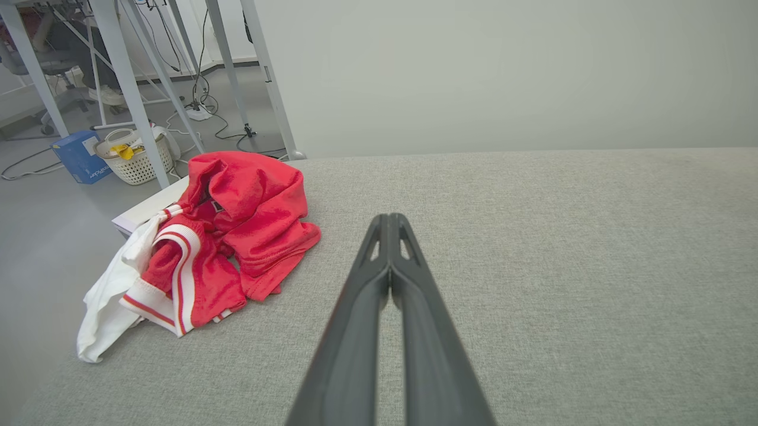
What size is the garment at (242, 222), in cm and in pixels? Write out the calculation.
True size ≈ 17.3 cm
Endpoints: (189, 330), (274, 159)
Apparent size = √((274 − 189)² + (330 − 159)²) = 191 px
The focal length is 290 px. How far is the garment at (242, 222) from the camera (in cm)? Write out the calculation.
Distance = focal length × true size / apparent size = 290 × 17.3 / 191 = 26.3 cm
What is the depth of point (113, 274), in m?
0.227
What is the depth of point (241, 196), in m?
0.247
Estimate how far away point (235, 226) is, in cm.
26.8
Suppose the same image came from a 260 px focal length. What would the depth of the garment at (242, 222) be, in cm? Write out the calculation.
Distance = focal length × true size / apparent size = 260 × 17.3 / 191 = 23.5 cm
